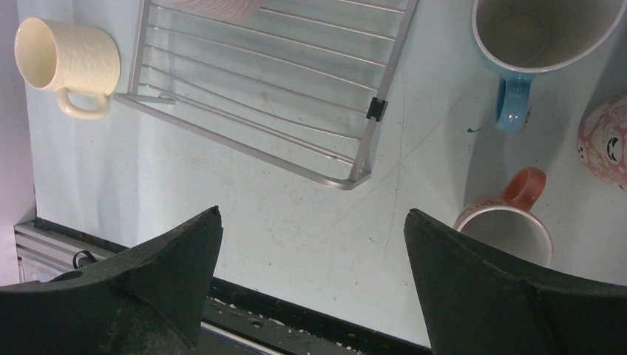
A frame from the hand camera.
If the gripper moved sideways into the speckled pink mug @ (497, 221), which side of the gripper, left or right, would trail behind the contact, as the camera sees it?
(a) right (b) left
b

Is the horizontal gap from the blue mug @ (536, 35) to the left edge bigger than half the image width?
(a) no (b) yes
b

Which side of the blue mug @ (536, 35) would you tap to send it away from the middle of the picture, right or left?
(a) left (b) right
a

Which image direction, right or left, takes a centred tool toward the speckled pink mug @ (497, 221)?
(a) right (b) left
a

